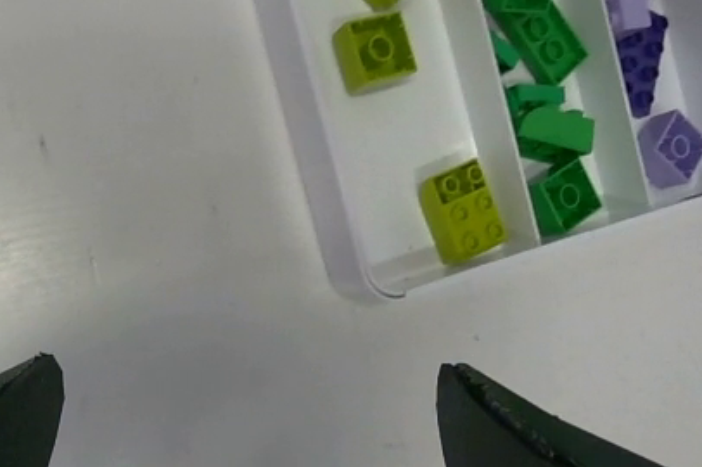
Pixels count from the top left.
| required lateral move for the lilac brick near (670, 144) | Right. |
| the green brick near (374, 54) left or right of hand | Right. |
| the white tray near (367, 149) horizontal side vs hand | Right. |
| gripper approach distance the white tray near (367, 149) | 8.1 inches. |
